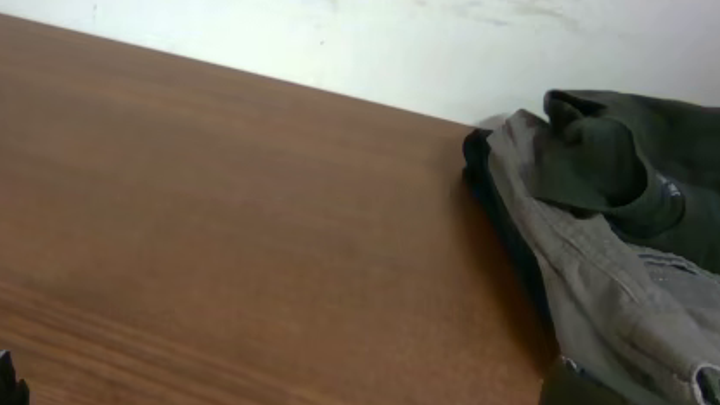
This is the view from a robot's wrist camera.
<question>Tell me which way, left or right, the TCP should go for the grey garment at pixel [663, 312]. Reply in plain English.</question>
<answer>Pretty sure it's right.</answer>
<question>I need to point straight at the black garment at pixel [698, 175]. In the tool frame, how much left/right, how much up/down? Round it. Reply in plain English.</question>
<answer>Move the gripper 28 cm to the right and 8 cm down.</answer>
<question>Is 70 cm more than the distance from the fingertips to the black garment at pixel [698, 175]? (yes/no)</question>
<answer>Yes</answer>
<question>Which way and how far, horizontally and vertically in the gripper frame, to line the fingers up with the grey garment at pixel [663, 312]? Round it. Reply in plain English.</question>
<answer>To center the grey garment at pixel [663, 312] on the tool axis, the gripper moves 19 cm to the right and 10 cm down.</answer>
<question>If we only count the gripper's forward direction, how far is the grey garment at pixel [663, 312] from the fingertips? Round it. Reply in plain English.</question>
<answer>About 15 cm.</answer>
